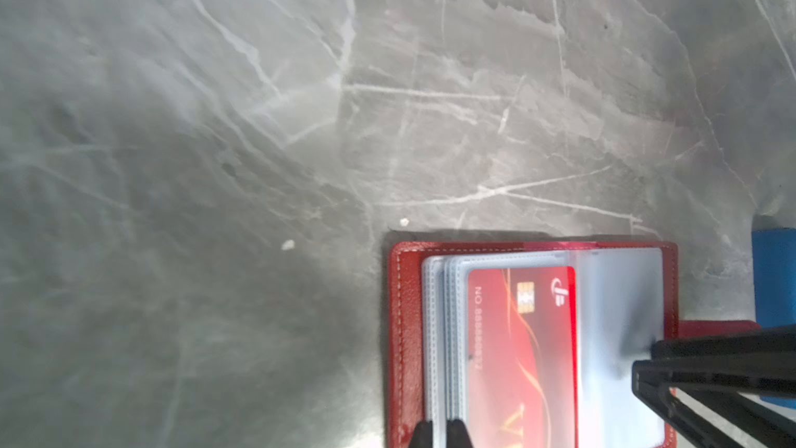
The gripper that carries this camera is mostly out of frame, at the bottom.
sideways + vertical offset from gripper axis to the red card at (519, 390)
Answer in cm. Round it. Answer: The alignment correction needed for the red card at (519, 390) in the end effector's frame is 3 centimeters right and 2 centimeters down.
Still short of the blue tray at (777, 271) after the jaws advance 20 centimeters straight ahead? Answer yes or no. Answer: no
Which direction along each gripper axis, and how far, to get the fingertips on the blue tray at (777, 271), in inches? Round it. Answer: Shift 8 inches right, 1 inch down and 5 inches forward.
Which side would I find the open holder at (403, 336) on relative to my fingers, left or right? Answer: Pretty sure it's left.
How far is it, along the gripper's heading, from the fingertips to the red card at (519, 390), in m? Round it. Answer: 0.03 meters along the approach axis.
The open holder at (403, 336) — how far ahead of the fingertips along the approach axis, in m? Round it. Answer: About 0.03 meters along the axis.
